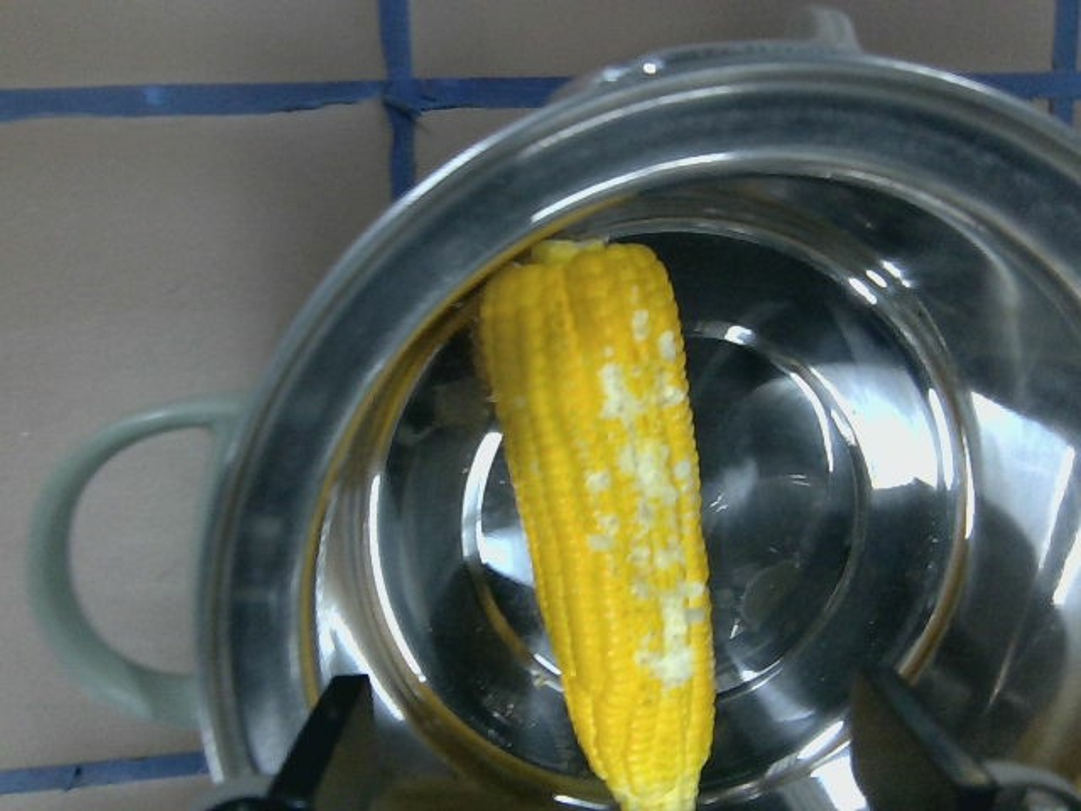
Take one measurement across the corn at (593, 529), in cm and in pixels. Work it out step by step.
True size: about 4.5 cm
Edges: (529, 541), (698, 511)
Apparent size = sqrt((698 - 529)^2 + (541 - 511)^2) = 172 px
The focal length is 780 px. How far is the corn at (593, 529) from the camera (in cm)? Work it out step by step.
Depth = focal length * true size / apparent size = 780 * 4.5 / 172 = 20.4 cm
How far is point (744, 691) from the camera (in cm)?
26.8
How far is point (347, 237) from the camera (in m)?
0.27
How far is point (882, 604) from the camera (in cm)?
26.1
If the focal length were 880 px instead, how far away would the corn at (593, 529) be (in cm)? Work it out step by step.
Depth = focal length * true size / apparent size = 880 * 4.5 / 172 = 23.0 cm
